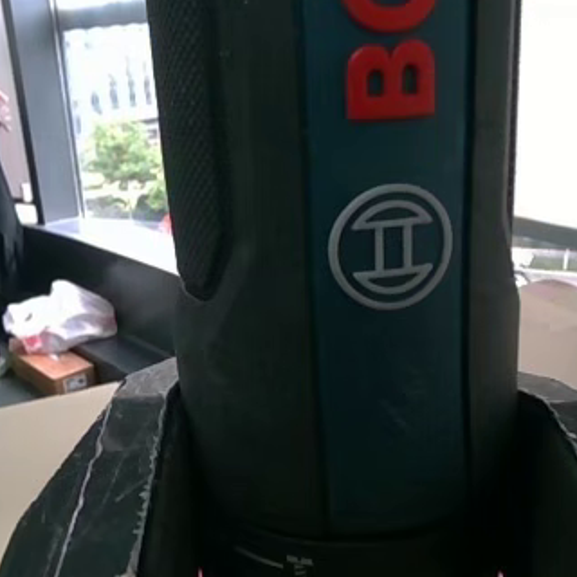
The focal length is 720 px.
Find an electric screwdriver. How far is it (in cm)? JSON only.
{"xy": [336, 9], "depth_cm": 5.7}
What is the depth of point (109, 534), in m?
0.059
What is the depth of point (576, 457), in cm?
6.7
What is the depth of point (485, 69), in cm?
6.1
